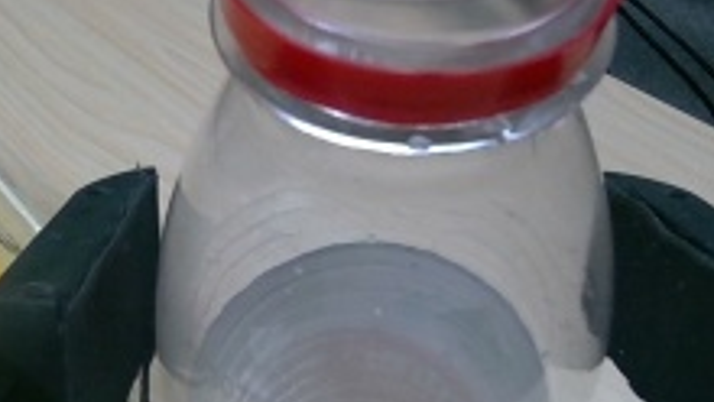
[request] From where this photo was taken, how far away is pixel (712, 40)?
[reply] I'd estimate 151.5 centimetres.
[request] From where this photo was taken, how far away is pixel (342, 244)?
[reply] I'd estimate 7.1 centimetres.
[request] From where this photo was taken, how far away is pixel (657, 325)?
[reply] I'd estimate 8.5 centimetres.
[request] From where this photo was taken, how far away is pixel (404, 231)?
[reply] I'd estimate 7.1 centimetres.
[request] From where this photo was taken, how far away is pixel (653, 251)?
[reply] I'd estimate 8.4 centimetres.
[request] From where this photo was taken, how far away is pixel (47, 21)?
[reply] I'd estimate 45.2 centimetres.
